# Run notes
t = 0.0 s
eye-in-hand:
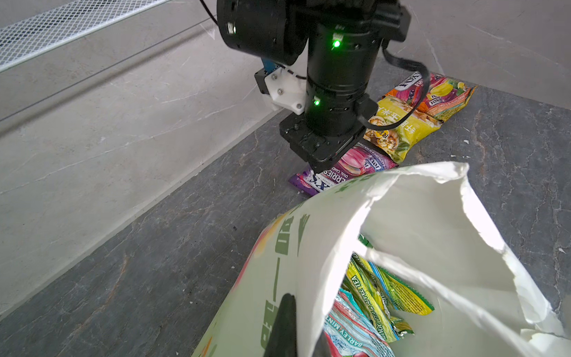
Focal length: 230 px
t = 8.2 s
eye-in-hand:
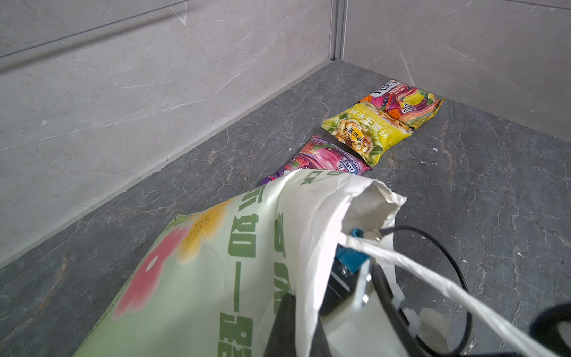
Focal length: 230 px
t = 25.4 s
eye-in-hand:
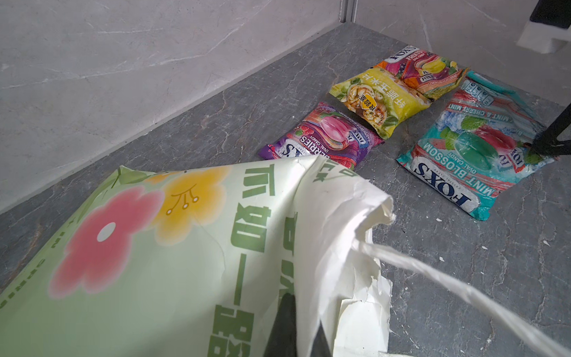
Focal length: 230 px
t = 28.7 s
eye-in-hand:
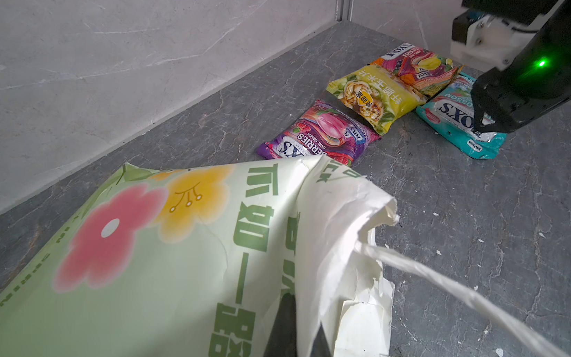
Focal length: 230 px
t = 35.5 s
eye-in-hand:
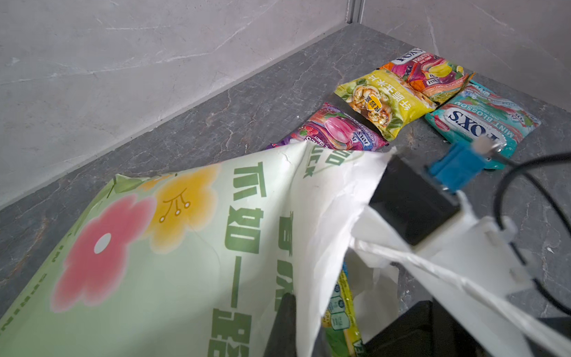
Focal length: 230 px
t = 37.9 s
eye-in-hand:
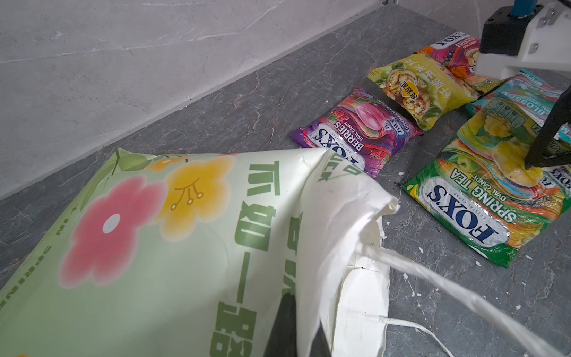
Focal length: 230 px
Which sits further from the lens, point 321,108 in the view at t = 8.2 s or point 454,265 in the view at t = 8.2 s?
Point 321,108 in the view at t = 8.2 s.
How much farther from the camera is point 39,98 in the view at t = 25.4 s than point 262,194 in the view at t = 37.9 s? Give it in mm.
216 millimeters.
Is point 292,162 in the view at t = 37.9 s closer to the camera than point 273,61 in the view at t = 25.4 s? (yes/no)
Yes.
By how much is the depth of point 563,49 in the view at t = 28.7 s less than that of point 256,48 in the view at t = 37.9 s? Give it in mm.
298 millimeters.
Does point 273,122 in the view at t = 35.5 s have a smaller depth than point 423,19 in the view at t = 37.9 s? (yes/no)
Yes.
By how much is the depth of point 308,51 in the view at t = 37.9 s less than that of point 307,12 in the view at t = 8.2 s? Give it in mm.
103 millimeters.
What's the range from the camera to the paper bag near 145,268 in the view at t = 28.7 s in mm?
129 millimeters.
